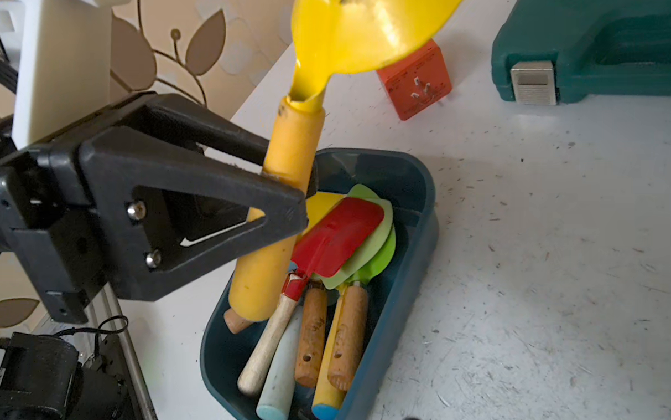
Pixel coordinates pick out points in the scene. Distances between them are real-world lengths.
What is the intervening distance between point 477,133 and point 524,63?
0.064 meters

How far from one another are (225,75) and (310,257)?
465 millimetres

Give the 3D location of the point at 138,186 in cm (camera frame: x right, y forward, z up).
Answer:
(-7.2, 12.6, 0.8)

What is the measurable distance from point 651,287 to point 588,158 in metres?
0.102

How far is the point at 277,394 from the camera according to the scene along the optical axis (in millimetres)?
275

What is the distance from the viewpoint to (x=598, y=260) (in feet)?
0.958

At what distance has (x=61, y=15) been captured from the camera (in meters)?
0.125

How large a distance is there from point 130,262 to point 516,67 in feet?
1.104

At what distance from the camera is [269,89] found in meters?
0.612

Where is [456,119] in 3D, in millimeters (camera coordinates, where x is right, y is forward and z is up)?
(116, 408, 83)

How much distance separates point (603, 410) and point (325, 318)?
0.188 m

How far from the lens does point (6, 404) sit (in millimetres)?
307

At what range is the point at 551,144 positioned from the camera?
351 mm

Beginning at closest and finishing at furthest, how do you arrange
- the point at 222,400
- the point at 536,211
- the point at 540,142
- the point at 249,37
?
1. the point at 222,400
2. the point at 536,211
3. the point at 540,142
4. the point at 249,37

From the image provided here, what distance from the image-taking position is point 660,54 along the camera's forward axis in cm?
32.4

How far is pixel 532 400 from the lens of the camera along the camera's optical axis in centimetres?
26.4

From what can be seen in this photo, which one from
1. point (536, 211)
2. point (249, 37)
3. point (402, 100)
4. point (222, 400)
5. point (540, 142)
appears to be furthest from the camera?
point (249, 37)

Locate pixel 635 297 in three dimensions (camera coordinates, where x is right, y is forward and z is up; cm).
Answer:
(18.8, 27.3, -5.4)

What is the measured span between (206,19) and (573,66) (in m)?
0.528

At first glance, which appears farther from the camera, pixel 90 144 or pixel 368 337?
pixel 368 337

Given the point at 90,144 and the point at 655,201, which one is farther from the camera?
the point at 655,201

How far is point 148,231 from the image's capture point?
0.137 metres

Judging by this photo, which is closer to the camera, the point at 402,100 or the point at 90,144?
the point at 90,144
